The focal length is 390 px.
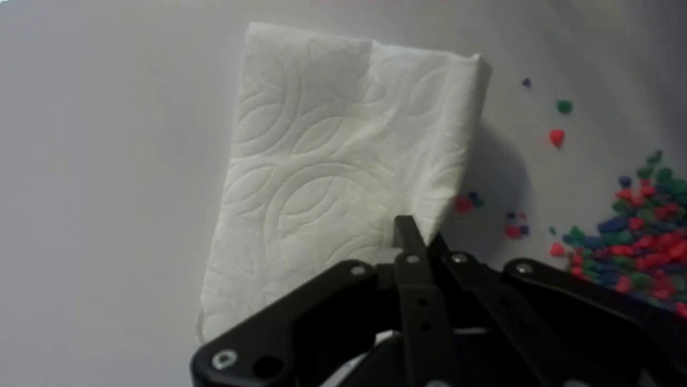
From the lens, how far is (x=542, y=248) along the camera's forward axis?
0.172m

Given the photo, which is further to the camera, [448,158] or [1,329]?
[1,329]

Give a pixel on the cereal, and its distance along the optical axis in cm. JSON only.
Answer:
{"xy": [644, 242], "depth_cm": 16.7}

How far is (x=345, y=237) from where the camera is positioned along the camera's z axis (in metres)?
0.164

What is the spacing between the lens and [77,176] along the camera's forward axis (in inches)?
7.06

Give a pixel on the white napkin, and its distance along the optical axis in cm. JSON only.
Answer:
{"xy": [322, 162], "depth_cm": 16.4}

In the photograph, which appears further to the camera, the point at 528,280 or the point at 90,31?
the point at 90,31

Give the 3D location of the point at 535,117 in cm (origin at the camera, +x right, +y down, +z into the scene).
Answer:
(8.0, -3.3, 16.6)

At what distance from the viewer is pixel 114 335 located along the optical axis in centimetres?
18.6

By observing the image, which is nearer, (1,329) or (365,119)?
(365,119)

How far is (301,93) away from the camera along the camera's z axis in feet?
0.525

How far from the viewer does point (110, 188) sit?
180 millimetres

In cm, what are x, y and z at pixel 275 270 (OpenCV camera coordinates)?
(-3.0, 3.2, 16.6)

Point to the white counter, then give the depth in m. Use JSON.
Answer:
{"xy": [133, 162], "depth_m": 0.178}

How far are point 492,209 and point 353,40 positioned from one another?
3.65 inches

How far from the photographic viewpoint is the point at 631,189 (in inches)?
6.58

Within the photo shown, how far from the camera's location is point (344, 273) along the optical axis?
0.387 feet

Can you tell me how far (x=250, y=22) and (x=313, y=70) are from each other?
4.0 centimetres

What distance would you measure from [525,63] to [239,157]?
0.125 meters

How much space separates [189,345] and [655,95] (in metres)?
0.231
